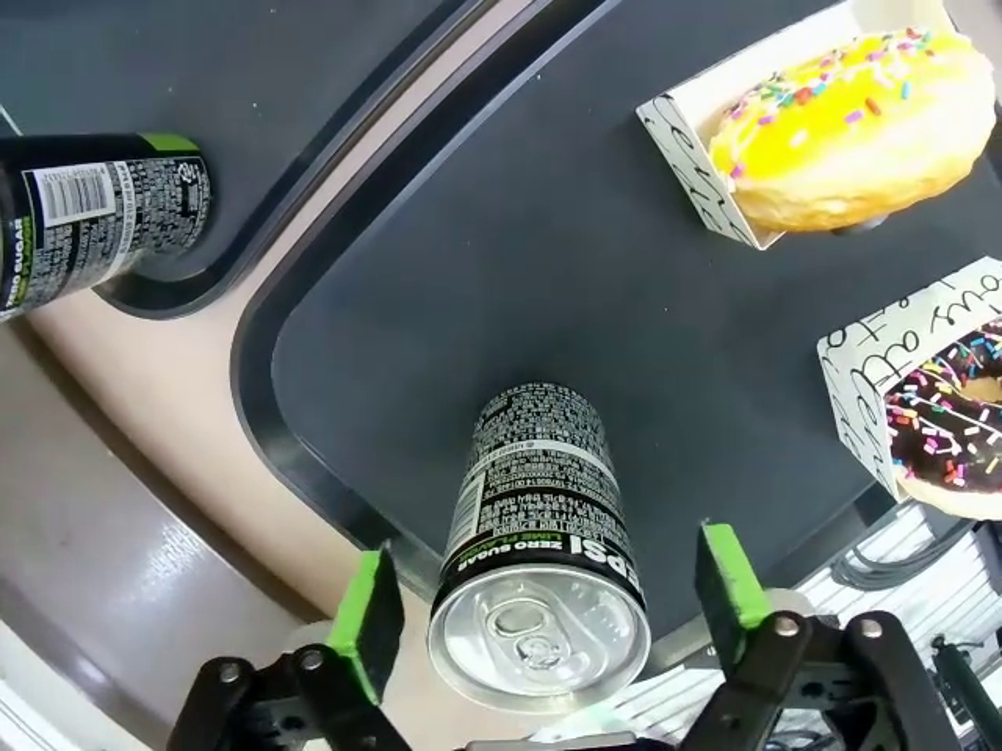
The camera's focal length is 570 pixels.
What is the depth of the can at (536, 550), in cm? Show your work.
Physical size ≈ 4.6 cm
Edges: (440, 573), (625, 529)
Size in the image = √((625 - 440)² + (573 - 529)²) = 190 px
Depth = focal length × physical size / size in the image = 570 × 4.6 / 190 = 13.8 cm
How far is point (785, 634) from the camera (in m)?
0.092
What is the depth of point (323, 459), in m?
0.237
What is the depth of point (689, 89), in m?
0.132
